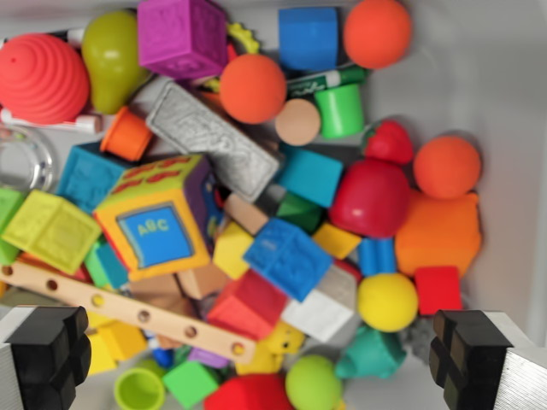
**Find the grey plastic bin and give the pixel.**
(x=504, y=102)

**Where in the image do you see a yellow ball, and how far from the camera (in centimeters)?**
(x=387, y=301), 43.6cm

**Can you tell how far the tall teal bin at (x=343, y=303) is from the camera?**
This photo doesn't show any tall teal bin.

**Is there a silver grey block in view?**
yes

**Give the pixel coordinates of a small green ball.**
(x=314, y=382)

**Does the gap between the lens and the spot at pixel (x=514, y=307) exceed 20cm?**
yes

